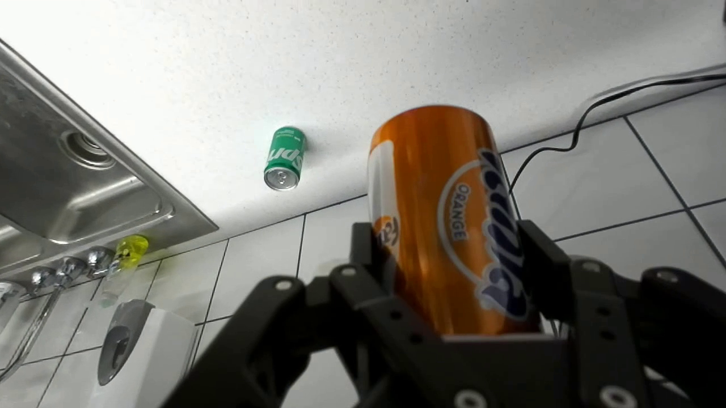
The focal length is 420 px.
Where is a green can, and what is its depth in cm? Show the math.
Location: (283, 168)
Opposite edges: (268, 155), (302, 161)
Span in pixels = sqrt((302 - 268)^2 + (161 - 155)^2) = 35 px
True span: about 5.3 cm
Depth = focal length * true span / span in pixels = 420 * 5.3 / 35 = 63.6 cm
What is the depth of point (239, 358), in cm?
9.0
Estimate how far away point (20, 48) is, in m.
0.60
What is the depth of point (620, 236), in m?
0.54
